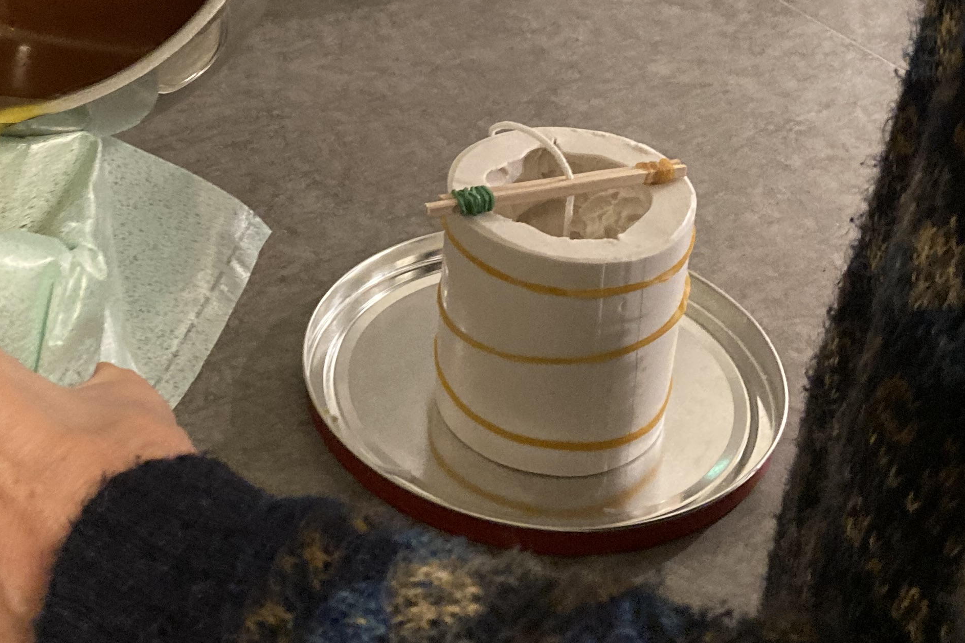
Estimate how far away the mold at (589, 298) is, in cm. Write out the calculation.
Opposite edges: (563, 126), (563, 477)
Actual size ≈ 11.8 cm
Size in pixels = 477 - 126 = 351 px
Focal length ≈ 1670 px
Depth = focal length · actual size / size in pixels = 1670 · 11.8 / 351 = 56.1 cm
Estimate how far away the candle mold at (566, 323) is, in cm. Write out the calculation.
Opposite edges: (564, 127), (564, 477)
Actual size ≈ 11.8 cm
Size in pixels = 477 - 127 = 350 px
Depth = focal length · actual size / size in pixels = 1670 · 11.8 / 350 = 56.3 cm
